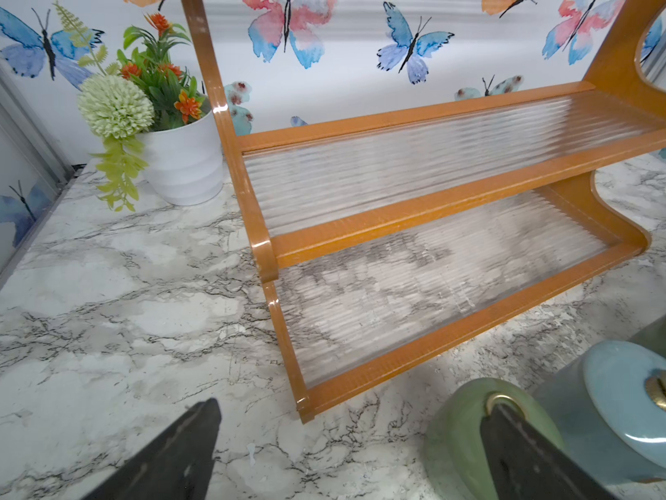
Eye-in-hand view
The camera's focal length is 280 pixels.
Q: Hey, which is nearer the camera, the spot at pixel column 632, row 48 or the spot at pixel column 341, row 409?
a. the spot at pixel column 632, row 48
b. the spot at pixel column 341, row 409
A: b
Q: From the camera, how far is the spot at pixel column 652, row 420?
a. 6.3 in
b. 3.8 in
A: a
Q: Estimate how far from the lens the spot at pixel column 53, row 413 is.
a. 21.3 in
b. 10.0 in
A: b
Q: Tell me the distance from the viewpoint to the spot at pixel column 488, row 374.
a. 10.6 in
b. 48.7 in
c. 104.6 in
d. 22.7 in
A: a
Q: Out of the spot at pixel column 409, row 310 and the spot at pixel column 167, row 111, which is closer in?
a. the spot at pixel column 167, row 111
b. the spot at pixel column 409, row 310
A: b
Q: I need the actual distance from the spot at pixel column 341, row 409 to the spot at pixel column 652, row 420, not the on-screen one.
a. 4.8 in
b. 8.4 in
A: b
